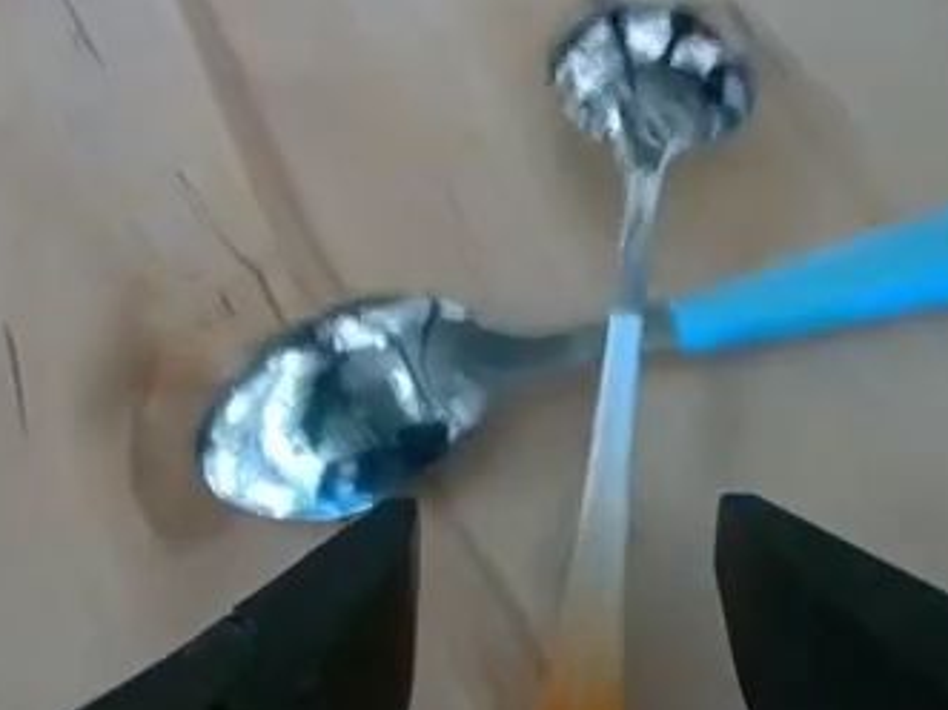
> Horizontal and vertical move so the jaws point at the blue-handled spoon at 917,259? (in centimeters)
Right 4.9 cm, up 2.7 cm.
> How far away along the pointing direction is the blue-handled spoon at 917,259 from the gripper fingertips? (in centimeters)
About 3.1 cm.
